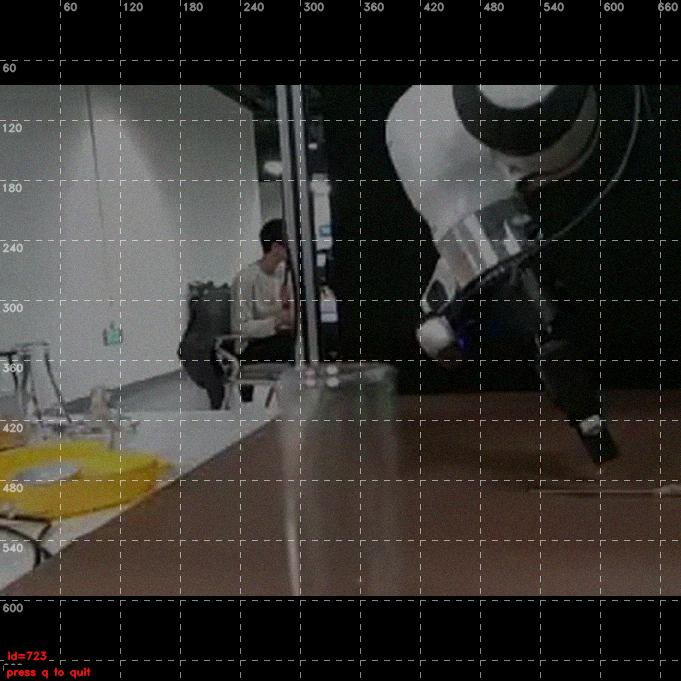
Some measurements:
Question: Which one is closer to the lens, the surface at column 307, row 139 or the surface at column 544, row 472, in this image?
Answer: The surface at column 544, row 472

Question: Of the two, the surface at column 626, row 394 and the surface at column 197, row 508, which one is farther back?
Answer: The surface at column 626, row 394

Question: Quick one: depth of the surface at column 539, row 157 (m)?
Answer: 0.7 m

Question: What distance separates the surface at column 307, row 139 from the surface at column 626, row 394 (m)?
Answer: 0.6 m

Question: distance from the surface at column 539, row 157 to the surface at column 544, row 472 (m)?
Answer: 0.3 m

